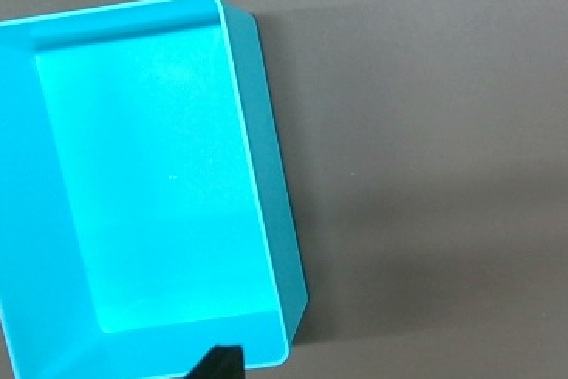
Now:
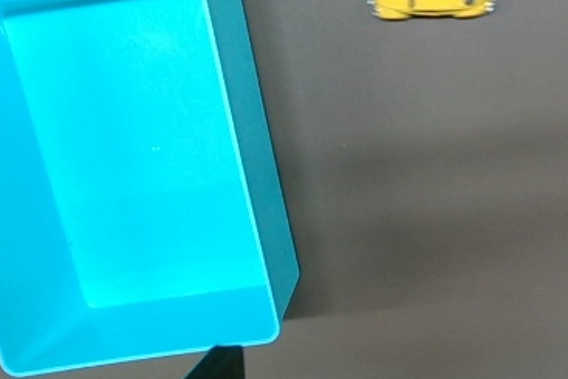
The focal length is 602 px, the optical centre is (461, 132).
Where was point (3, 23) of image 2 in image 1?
[35, 57]
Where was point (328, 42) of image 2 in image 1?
[340, 76]
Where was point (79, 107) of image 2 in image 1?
[102, 137]
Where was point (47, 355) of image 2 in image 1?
[63, 376]
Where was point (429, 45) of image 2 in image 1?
[435, 79]
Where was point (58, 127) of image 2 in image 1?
[81, 156]
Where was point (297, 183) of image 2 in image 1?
[308, 210]
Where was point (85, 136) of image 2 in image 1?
[107, 165]
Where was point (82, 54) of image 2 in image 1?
[107, 87]
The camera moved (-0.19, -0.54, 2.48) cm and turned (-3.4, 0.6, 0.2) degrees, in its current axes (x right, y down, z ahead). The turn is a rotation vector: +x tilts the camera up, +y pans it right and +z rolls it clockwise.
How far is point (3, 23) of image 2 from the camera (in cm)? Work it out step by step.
In image 1: (35, 57)
Lens distortion: small
Without the rotation = (35, 57) rotated by (3.4, -0.6, -0.2) degrees = (21, 21)
Disparity in x = 21 - 3 = 18 px
Pixels from centre = 21 - 461 = -440 px
Depth = (focal length * move right - pixels from centre * move ahead) / disparity = (602 * (-0.19) - (-440) * 2.48) / 18 = (-114.38 - (-1091.2)) / 18 = 976.82 / 18 = 54.3 cm
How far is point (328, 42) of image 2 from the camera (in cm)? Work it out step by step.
In image 1: (340, 76)
Lens distortion: small
Without the rotation = (340, 76) rotated by (3.4, -0.6, -0.2) degrees = (332, 40)
Disparity in x = 332 - 328 = 4 px, too small to triangulate
Estimated depth ~ 55.0 cm
